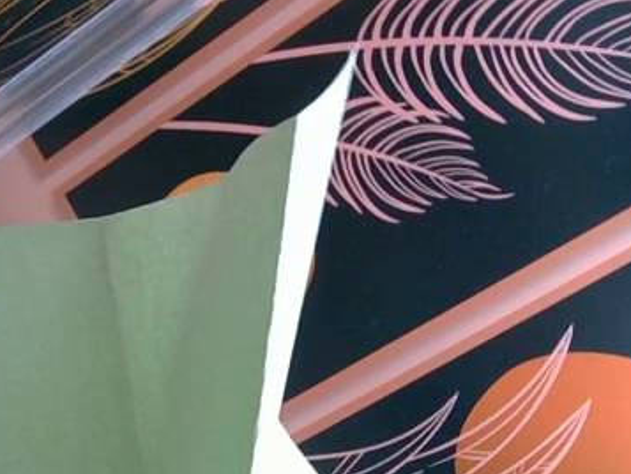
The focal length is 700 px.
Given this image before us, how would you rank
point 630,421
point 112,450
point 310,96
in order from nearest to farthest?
1. point 112,450
2. point 630,421
3. point 310,96

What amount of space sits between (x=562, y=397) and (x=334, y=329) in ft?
0.71

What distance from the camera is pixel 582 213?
66.6 centimetres

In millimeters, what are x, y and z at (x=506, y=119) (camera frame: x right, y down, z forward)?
(173, -106, 682)

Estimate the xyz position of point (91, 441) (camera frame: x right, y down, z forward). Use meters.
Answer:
(-0.041, 0.037, 0.121)

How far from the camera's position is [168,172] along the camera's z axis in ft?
2.38

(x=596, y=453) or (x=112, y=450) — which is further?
(x=596, y=453)

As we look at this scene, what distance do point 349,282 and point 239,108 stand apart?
20.7cm

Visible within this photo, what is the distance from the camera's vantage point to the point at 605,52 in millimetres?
676

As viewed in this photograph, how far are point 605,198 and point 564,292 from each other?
90 mm

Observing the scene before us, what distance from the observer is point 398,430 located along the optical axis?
2.211 feet

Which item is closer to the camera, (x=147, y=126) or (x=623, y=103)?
(x=623, y=103)

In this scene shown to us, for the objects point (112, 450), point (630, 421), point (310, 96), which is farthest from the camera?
point (310, 96)

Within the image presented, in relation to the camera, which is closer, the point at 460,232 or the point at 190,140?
the point at 460,232

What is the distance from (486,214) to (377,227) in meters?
0.10

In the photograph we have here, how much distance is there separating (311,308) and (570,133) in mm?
283

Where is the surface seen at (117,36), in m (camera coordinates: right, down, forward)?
(-0.202, -0.204, 0.718)

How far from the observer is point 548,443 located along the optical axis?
0.65 m

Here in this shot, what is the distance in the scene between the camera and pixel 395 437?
67.4 cm

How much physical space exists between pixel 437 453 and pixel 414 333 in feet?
0.38

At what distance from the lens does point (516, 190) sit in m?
0.68

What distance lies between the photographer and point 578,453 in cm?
64.8

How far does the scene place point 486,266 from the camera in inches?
26.52
